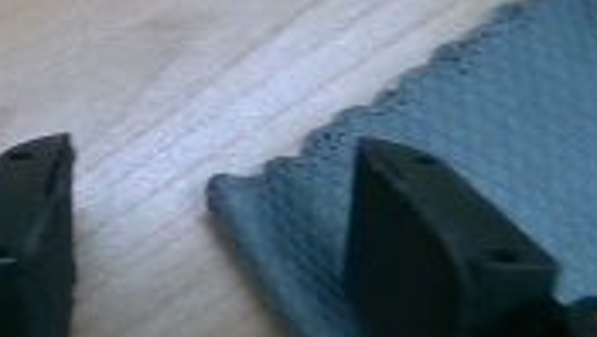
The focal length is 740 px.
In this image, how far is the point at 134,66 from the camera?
0.120 metres

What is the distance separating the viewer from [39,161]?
85mm

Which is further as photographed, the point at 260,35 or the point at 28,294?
the point at 260,35

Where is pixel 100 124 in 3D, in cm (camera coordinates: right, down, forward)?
(-3.1, -0.7, 11.5)

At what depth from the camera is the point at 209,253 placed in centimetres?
11.1

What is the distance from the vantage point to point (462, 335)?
2.88 inches

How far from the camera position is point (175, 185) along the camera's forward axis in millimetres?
113

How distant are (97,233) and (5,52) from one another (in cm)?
3.5

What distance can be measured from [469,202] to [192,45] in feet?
0.194

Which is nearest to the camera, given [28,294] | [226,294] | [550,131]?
[28,294]

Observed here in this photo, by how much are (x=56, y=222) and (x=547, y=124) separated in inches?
3.33

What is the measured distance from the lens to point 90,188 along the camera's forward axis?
0.362 ft

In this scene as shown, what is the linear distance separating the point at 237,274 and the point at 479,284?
46mm

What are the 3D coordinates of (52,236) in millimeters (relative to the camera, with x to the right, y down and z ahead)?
(-27, 8, 77)

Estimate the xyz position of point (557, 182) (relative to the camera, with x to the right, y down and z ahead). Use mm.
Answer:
(37, 2, 120)

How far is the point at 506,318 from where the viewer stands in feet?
0.240

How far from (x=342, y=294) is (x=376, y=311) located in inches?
0.44

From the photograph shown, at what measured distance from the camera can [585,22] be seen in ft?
0.458

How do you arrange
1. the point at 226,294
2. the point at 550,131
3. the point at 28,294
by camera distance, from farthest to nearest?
the point at 550,131
the point at 226,294
the point at 28,294

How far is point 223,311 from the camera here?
0.108 metres

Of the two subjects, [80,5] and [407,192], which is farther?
[80,5]

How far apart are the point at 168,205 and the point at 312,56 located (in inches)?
1.43

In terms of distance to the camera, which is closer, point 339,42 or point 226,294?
point 226,294
